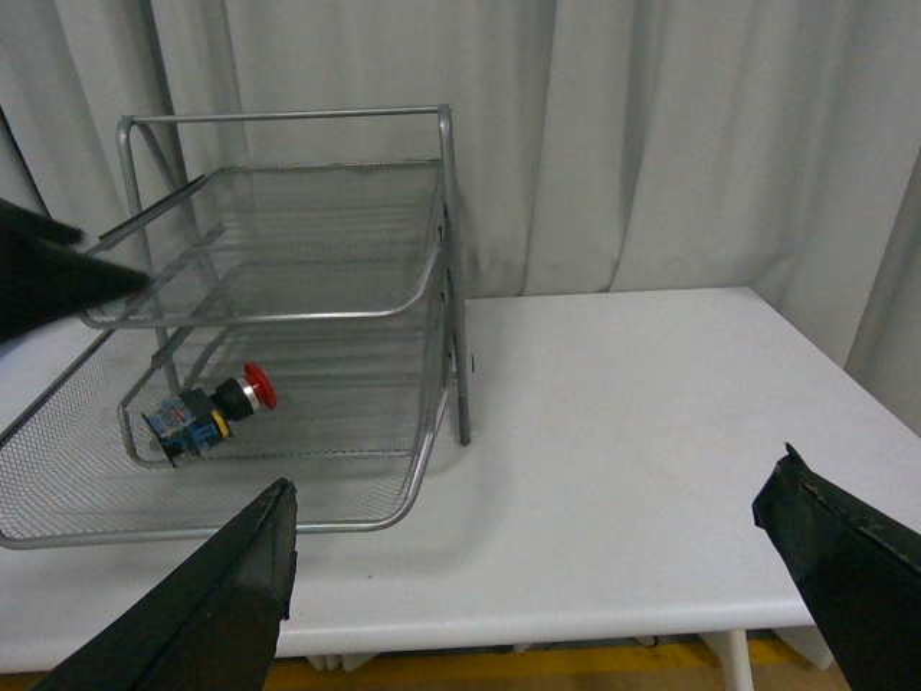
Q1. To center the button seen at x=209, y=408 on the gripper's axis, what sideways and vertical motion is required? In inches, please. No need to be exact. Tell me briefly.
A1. You'd move 7 inches left and 6 inches down.

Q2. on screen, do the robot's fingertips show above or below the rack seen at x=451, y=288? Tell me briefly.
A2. In the image, the robot's fingertips are below the rack seen at x=451, y=288.

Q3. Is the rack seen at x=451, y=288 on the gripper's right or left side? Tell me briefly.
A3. Left, that's it.

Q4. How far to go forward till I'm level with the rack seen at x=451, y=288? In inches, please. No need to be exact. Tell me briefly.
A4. 14 inches more.

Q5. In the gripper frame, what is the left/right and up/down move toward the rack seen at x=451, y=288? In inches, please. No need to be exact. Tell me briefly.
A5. It's 1 inch left and 5 inches down.

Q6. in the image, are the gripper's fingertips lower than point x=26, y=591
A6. No.

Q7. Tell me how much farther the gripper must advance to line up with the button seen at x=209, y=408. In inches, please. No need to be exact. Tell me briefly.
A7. Around 9 inches to go.

